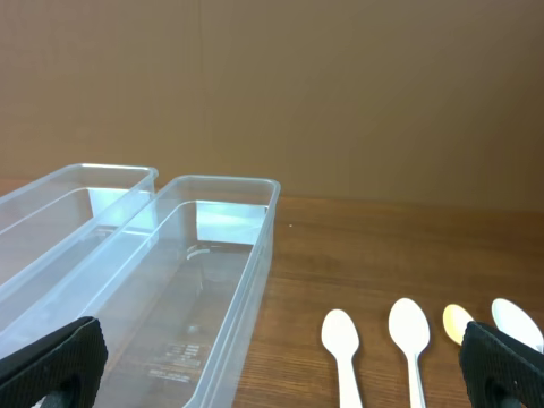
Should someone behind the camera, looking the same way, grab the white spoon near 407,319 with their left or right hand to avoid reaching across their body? right
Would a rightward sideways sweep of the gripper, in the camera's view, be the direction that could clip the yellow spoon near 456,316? yes
